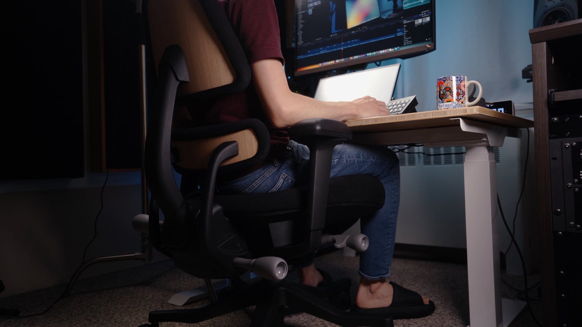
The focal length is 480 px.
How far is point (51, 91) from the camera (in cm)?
201.7
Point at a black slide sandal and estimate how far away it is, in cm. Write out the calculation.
Position in the image: (401, 305)
Edge pixels: (350, 310), (434, 303)
Apparent size = √((434 - 350)² + (310 - 303)²) = 84 px
Actual size ≈ 26.8 cm
Depth = focal length · actual size / apparent size = 480 · 26.8 / 84 = 153.1 cm
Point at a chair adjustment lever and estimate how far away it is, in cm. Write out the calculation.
Position in the image: (264, 267)
Edge pixels: (232, 260), (286, 271)
Apparent size = √((286 - 232)² + (271 - 260)²) = 55 px
Actual size ≈ 11.7 cm
Depth = focal length · actual size / apparent size = 480 · 11.7 / 55 = 102.1 cm
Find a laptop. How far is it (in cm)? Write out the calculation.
Position in the image: (359, 85)
Edge pixels: (315, 92), (397, 77)
Apparent size = √((397 - 315)² + (92 - 77)²) = 83 px
Actual size ≈ 30.7 cm
Depth = focal length · actual size / apparent size = 480 · 30.7 / 83 = 177.5 cm
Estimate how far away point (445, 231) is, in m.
2.28
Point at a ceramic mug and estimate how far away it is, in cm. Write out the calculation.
Position in the image: (455, 92)
Edge pixels: (436, 93), (482, 91)
Apparent size = √((482 - 436)² + (93 - 91)²) = 46 px
Actual size ≈ 13.0 cm
Depth = focal length · actual size / apparent size = 480 · 13.0 / 46 = 135.7 cm
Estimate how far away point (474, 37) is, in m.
2.24
